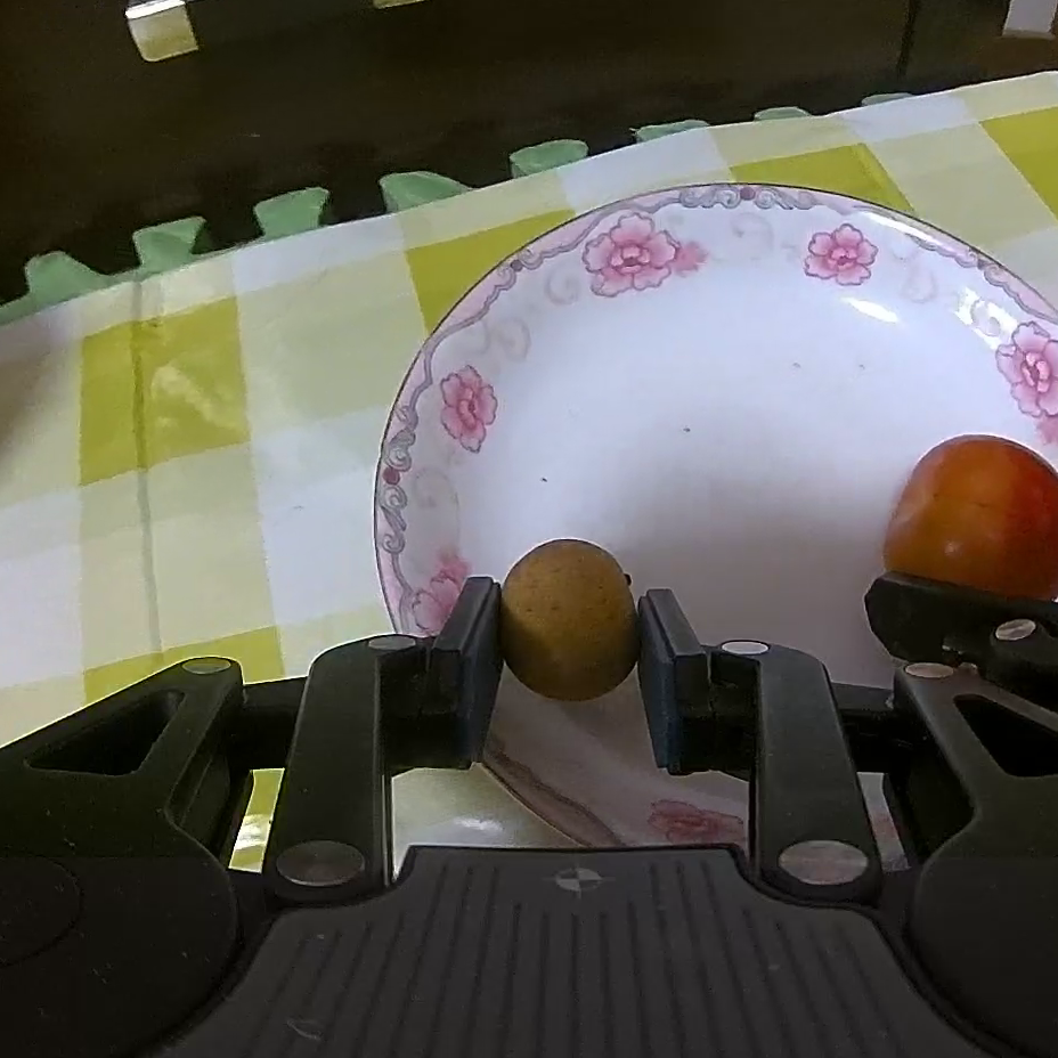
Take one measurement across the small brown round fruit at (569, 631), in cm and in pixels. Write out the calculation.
Physical size ≈ 2.8 cm
Opposite edges: (569, 539), (569, 700)
Size in the image = 700 - 539 = 161 px
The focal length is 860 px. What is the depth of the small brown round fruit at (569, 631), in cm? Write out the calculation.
Depth = focal length * physical size / size in the image = 860 * 2.8 / 161 = 15.0 cm
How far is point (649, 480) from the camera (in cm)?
21.1
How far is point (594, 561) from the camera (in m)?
0.149
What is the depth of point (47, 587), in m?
0.197
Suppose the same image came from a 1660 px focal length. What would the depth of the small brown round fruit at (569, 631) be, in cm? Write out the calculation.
Depth = focal length * physical size / size in the image = 1660 * 2.8 / 161 = 28.9 cm
